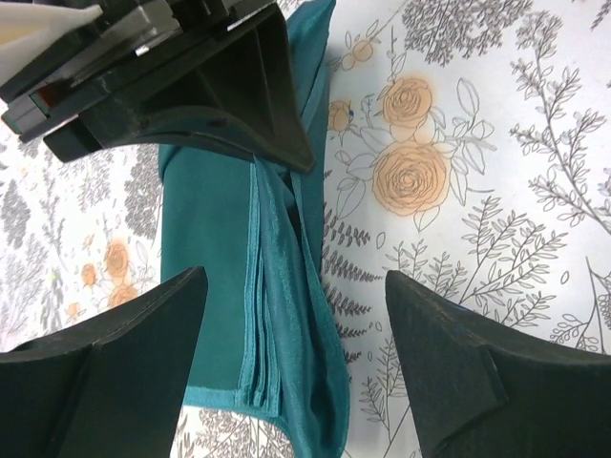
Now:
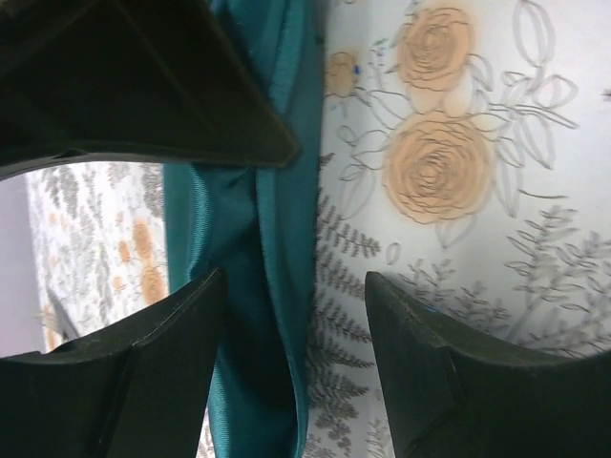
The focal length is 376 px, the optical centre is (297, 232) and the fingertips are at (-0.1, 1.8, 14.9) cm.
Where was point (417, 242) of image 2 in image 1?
[399, 230]
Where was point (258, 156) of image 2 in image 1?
[297, 158]
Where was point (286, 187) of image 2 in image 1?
[307, 190]
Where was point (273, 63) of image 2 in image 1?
[306, 99]
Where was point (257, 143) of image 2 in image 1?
[297, 150]
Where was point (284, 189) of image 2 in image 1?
[306, 191]
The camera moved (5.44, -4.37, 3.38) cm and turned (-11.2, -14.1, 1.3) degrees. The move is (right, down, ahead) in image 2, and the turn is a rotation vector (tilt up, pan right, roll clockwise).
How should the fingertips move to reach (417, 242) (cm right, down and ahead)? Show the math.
Match in image 1: (399, 230)
Lens distortion: small
Without the rotation = (399, 230) rotated by (11.2, 14.1, -1.3) degrees = (511, 147)
Shift in y = 147 - 242 = -95 px
Pixels from centre = 147 - 232 = -85 px
Depth = (focal length * move down - pixels from centre * move ahead) / shift = (376 * (-4.37) - (-85) * 3.38) / (-95) = (-1643.12 - (-287.3)) / (-95) = -1355.82 / (-95) = 14.3 cm
Right of the camera = (x - centre x) * depth / focal length = (417 - 297) * 14.3 / 376 = 4.6 cm
Down from the camera = (y - centre y) * depth / focal length = (242 - 232) * 14.3 / 376 = 0.4 cm
Offset = (right, down, depth) - fingertips = (4.6, 0.4, 14.3) - (-0.1, 1.8, 14.9) = (4.7, -1.4, -0.6) cm
If I closed now, would that point be between the fingertips? maybe
